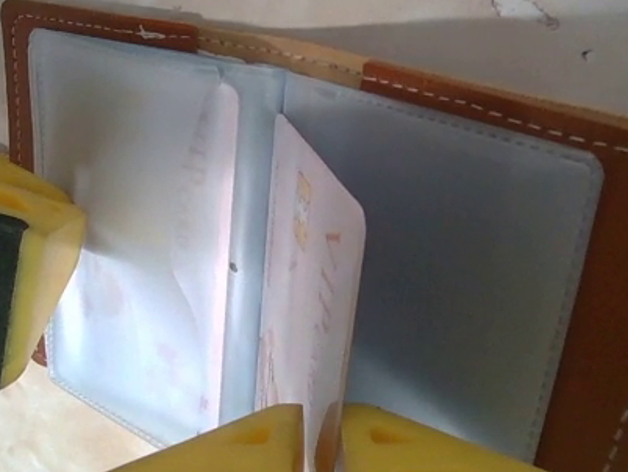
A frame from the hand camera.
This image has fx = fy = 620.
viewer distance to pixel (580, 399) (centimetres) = 11.5
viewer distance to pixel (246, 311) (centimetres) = 13.8
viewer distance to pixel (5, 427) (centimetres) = 21.4
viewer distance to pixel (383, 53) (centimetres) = 11.3
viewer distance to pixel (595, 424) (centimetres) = 11.5
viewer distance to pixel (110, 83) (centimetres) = 13.8
